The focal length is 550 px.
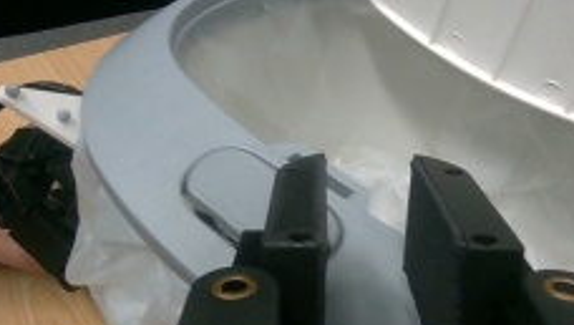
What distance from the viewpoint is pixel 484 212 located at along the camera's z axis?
82 millimetres

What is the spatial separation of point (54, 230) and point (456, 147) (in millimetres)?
236

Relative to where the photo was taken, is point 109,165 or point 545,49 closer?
point 109,165

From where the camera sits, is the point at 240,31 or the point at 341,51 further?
the point at 341,51

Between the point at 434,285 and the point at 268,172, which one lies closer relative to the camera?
the point at 434,285

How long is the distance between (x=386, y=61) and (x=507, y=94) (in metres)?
0.075

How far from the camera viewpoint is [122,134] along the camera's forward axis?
14.5 cm

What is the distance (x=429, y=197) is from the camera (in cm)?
8.9

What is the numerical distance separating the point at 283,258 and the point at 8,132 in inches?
19.19

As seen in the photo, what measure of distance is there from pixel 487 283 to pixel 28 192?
0.306 m

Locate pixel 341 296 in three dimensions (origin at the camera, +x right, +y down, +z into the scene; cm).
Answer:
(1.0, 2.4, 9.8)

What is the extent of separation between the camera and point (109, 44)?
63.0cm

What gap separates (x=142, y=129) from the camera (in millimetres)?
146

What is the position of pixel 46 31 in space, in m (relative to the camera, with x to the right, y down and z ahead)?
(-0.661, -0.361, 1.551)

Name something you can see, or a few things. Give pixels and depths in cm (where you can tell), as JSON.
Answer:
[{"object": "clear plastic liner", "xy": [348, 89]}, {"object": "oval push button", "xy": [222, 180], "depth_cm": 13.2}]

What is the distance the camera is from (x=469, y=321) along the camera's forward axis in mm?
76

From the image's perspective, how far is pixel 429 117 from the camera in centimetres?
28.8

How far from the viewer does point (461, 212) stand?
8.2 centimetres
